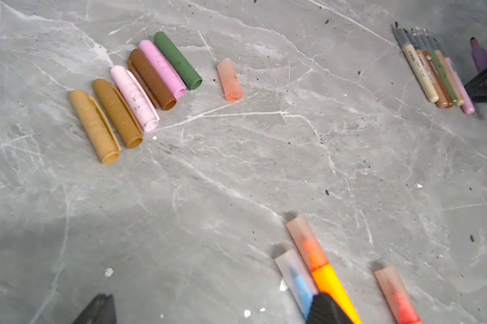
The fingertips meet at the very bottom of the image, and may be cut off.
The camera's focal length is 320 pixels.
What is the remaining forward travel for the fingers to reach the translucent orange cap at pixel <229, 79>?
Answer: approximately 8.4 inches
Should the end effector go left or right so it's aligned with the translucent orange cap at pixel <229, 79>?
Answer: right
